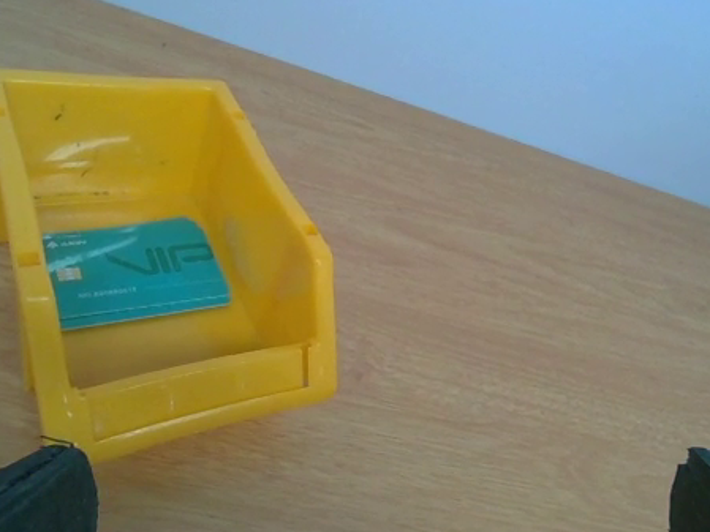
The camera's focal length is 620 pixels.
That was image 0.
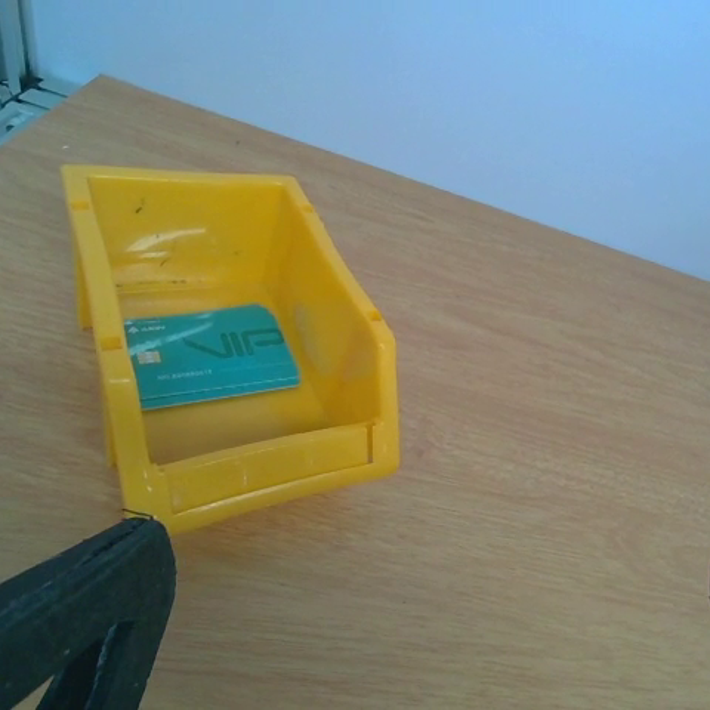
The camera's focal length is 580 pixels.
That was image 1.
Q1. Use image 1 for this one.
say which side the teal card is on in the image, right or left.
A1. left

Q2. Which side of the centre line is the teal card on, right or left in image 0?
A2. left

